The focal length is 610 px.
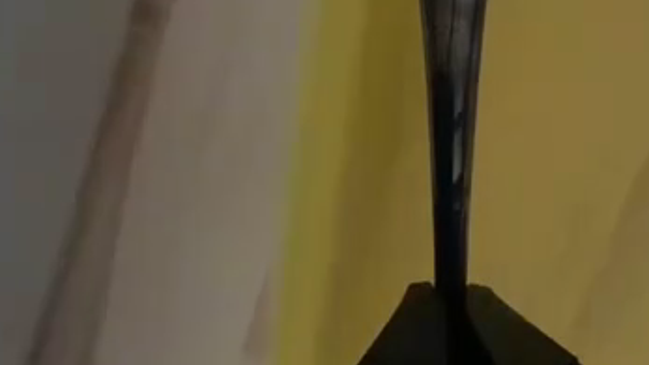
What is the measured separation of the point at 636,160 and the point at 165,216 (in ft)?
0.447

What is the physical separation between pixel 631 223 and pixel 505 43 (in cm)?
6.5

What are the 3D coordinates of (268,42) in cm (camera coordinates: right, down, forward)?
(-1.4, -3.7, 16.7)

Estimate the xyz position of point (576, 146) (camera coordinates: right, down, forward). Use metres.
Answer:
(0.072, -0.010, 0.166)

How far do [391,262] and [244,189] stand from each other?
0.047 metres

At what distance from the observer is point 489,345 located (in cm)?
7.8

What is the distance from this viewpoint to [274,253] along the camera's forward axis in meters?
0.179

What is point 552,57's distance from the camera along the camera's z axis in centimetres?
16.1

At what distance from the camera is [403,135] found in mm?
169

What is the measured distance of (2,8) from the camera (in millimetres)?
170

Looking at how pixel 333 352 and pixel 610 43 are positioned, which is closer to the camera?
pixel 610 43

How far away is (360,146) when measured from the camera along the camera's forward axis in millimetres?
171

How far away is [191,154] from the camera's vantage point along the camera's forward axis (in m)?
0.175

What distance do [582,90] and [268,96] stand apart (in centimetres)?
8.7

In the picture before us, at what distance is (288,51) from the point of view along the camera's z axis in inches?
6.59

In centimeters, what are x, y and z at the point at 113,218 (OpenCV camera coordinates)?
(-5.9, 1.0, 18.0)

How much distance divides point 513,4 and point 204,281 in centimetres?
11.7

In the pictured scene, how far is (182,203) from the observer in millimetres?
178

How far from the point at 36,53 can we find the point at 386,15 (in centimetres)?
9.3
